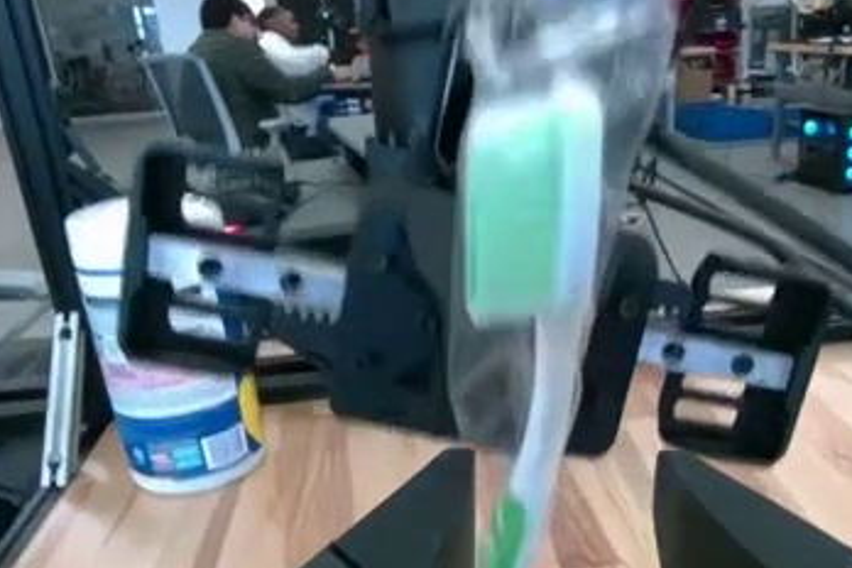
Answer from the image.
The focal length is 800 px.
Question: Relative to the claw's center line in the wrist camera, how far up or down is the toothbrush near x=530, y=204 in centimeters?
Answer: 4 centimetres up

